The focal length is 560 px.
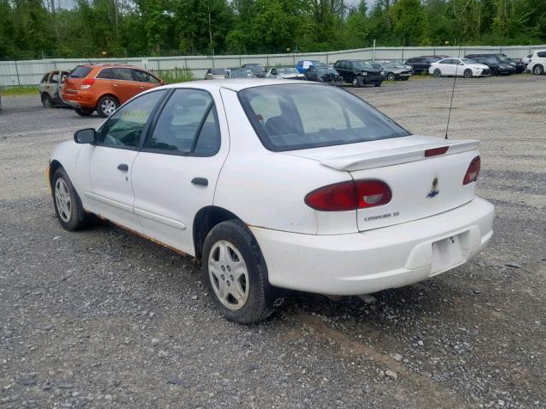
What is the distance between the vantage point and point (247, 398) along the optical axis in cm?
294

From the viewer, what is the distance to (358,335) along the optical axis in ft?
11.6

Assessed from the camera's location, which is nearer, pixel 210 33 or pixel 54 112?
pixel 54 112

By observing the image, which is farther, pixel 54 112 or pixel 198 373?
pixel 54 112

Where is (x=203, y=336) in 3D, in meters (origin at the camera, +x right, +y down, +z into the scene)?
(-0.45, 0.85, 3.61)

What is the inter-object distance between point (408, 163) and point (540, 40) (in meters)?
58.2

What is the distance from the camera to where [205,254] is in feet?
12.5

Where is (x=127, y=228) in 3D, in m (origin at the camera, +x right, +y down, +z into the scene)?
(-1.24, 0.21, 4.79)

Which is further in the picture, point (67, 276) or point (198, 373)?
point (67, 276)

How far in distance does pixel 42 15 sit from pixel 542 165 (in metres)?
59.8

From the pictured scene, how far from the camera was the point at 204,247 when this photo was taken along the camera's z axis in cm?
379

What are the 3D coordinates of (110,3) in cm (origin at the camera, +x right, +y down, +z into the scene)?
(-1815, -2251, 6245)

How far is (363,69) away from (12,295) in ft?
104

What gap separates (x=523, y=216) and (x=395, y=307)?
2.88m

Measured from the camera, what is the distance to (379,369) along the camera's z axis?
10.4 feet

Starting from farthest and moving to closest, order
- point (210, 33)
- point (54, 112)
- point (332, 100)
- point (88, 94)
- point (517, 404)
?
point (210, 33), point (54, 112), point (88, 94), point (332, 100), point (517, 404)

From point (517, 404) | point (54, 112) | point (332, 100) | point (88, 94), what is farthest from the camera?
point (54, 112)

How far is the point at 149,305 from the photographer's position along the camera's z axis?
407 centimetres

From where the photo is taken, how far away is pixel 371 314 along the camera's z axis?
3817mm

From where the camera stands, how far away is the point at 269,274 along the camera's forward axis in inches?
132

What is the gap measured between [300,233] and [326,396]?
34.8 inches

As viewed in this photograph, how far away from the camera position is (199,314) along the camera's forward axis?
3914 millimetres

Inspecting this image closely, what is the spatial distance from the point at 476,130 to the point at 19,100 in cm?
2555
